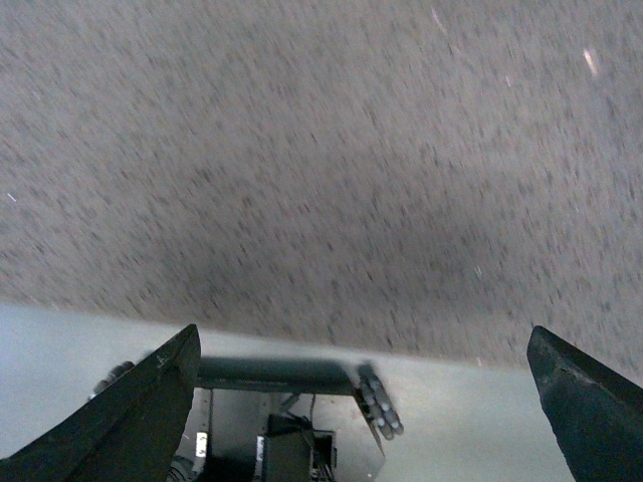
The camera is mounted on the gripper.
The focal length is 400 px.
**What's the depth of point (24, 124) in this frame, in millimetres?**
about 213 millimetres

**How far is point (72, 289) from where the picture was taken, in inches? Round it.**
about 8 inches

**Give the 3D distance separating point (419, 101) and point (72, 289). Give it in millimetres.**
about 203 millimetres

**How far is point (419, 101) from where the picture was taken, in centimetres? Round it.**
about 20 centimetres

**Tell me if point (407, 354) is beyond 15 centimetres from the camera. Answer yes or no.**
yes

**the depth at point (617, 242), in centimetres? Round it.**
about 19 centimetres

